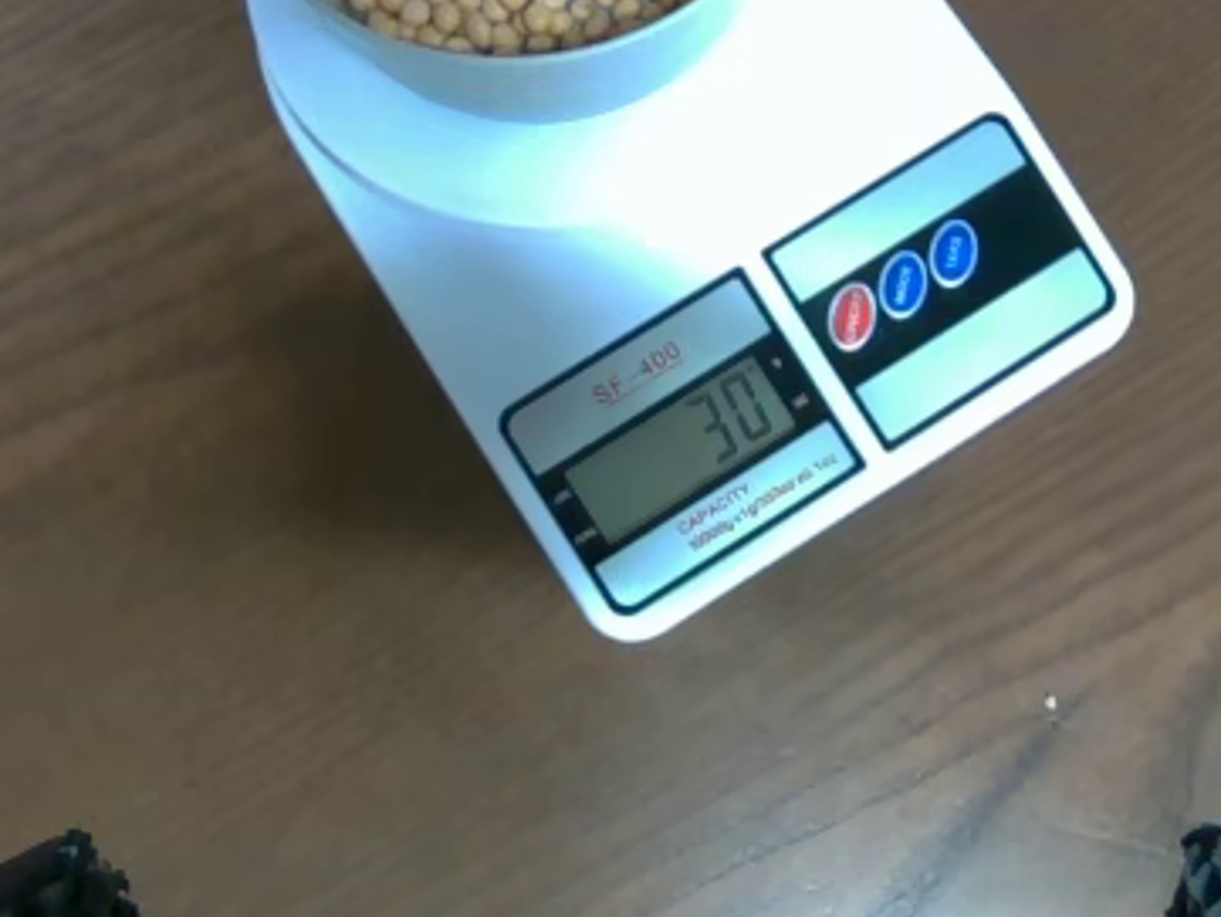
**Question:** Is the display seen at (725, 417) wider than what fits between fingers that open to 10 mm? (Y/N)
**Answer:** Y

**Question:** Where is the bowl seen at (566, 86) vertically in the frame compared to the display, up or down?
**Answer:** up

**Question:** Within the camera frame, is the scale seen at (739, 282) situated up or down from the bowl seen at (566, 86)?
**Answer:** down

